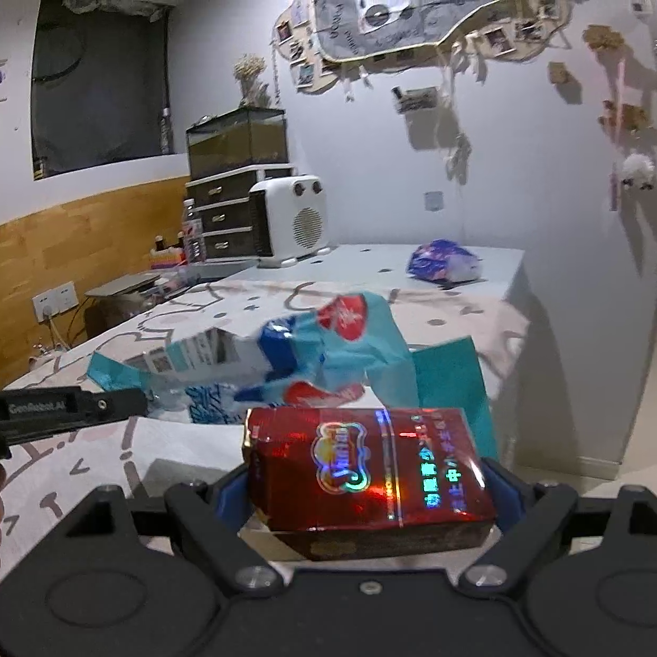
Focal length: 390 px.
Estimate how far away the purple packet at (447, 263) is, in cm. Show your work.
Real size ≈ 14.0 cm
Edges: (411, 253), (481, 273)
Size in pixels = √((481 - 411)² + (273 - 253)²) = 73 px
Depth = focal length × real size / size in pixels = 390 × 14.0 / 73 = 74.8 cm
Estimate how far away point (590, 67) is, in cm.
67.1
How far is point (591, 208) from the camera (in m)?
0.860
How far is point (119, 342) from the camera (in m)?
0.590
